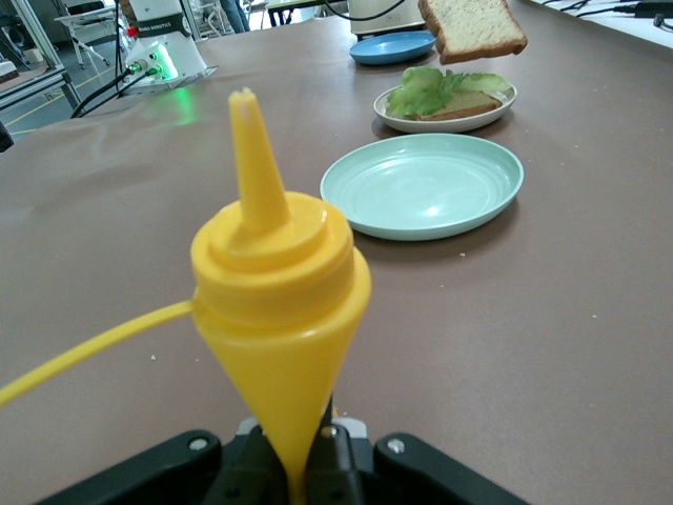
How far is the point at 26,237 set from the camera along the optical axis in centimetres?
49.4

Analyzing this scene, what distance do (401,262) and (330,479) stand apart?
10.35 inches

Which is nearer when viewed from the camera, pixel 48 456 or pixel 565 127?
pixel 48 456

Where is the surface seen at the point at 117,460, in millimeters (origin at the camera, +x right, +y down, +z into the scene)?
(-133, 124, 242)

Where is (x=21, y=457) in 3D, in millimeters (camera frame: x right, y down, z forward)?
(-200, 128, 255)

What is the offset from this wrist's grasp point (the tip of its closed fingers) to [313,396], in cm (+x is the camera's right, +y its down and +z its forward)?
(0.5, -2.5, -6.4)

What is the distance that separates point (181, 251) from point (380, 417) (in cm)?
27.3

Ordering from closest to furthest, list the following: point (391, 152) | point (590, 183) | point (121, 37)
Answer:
point (590, 183), point (391, 152), point (121, 37)

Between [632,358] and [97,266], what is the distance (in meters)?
0.463

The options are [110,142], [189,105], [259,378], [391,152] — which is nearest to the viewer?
[259,378]

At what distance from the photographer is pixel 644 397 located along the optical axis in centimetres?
22.1

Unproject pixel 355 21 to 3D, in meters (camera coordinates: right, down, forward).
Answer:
(0.047, -0.648, 1.125)

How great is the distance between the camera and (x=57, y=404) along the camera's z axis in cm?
28.3

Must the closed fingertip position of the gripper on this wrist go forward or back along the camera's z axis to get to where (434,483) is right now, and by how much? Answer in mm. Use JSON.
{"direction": "back", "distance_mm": 69}

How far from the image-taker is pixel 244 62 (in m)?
1.119

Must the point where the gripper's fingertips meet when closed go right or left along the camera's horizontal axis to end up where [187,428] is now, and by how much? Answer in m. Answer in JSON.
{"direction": "left", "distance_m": 0.083}

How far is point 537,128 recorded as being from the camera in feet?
1.669

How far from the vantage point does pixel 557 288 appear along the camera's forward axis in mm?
293

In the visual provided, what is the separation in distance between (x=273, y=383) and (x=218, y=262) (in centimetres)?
3.1

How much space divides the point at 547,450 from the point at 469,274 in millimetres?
142

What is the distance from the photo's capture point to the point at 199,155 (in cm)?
62.0

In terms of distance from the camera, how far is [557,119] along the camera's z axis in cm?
52.1

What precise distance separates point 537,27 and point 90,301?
104.2 cm

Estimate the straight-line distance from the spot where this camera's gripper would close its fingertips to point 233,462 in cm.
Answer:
6.1

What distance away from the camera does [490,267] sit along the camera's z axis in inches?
12.65

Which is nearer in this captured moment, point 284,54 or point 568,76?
point 568,76

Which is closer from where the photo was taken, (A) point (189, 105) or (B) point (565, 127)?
(B) point (565, 127)
